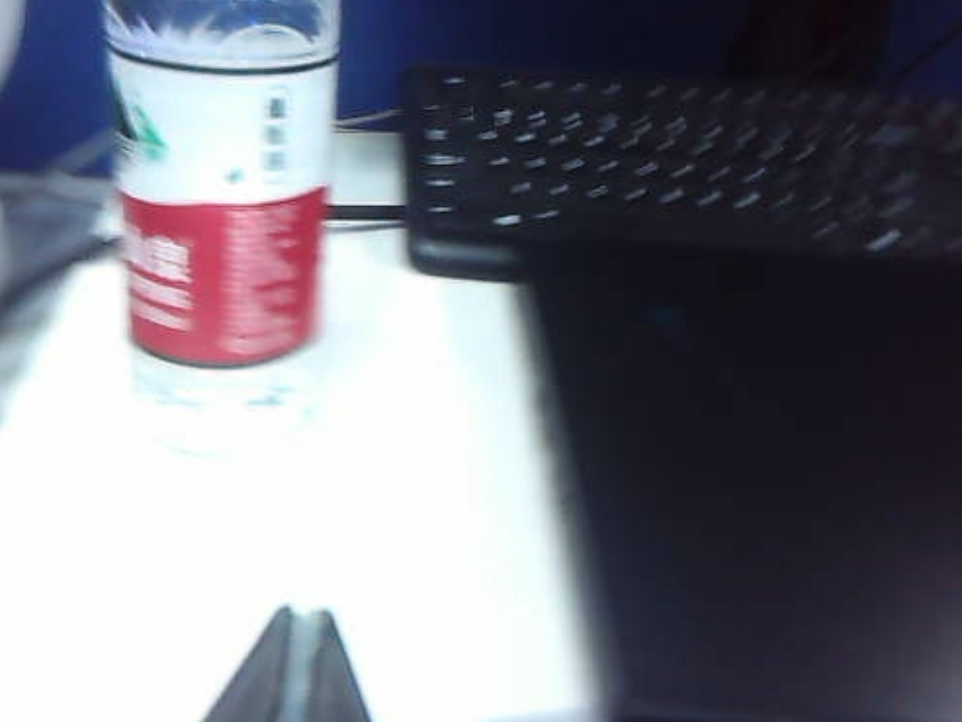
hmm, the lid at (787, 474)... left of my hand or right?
Right
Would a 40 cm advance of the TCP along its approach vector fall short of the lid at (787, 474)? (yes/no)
No
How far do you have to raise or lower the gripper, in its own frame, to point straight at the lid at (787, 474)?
Down: 11.1 cm
